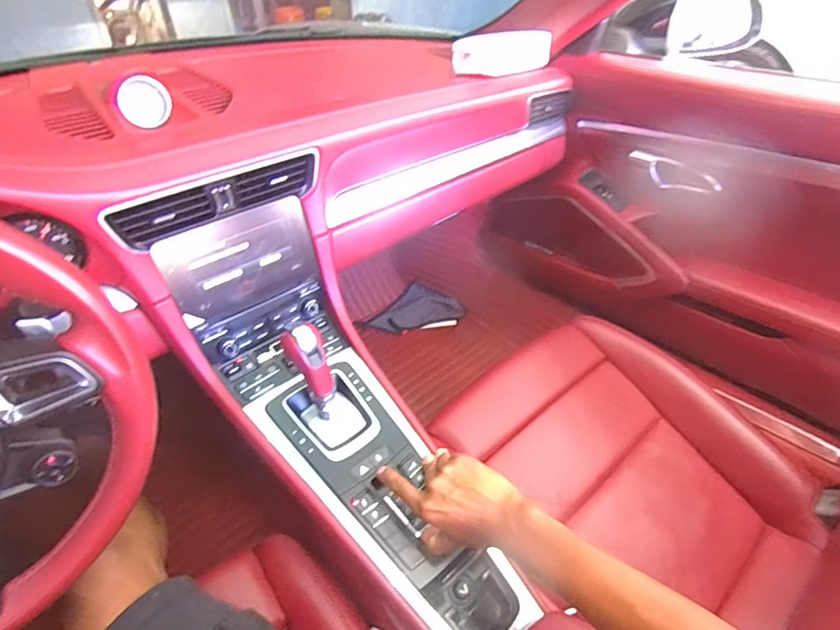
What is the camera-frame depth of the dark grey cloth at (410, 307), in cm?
128.4
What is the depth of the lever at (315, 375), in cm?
57.5
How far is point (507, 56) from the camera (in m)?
0.795
